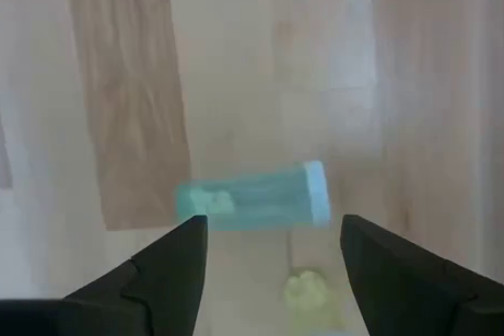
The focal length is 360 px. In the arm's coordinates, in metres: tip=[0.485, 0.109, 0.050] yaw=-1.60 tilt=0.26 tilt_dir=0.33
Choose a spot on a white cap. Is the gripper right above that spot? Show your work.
White cap: at (317, 193)
Where the gripper would land: (278, 192)
Gap right in the image: about 0.018 m
Gap up in the image: about 0.001 m
Image right, in the arm's axes = (cos(yaw), sin(yaw)) = (cos(-1.60), sin(-1.60)) = (-0.029, -1.000)
Image up, in the arm's axes = (-sin(yaw), cos(yaw)) = (1.000, -0.029)
Move = gap right * image right + gap up * image up = 0.018 * (-0.029, -1.000) + 0.001 * (1.000, -0.029) = (0.000, -0.018) m
New position = tip + move = (0.485, 0.109) + (0.000, -0.018) = (0.485, 0.091) m
Length of the move = sqrt(0.000^2 + (-0.018)^2) = 0.018 m
Lined up (within 0.02 m)? 0.018 < 0.02, so yes
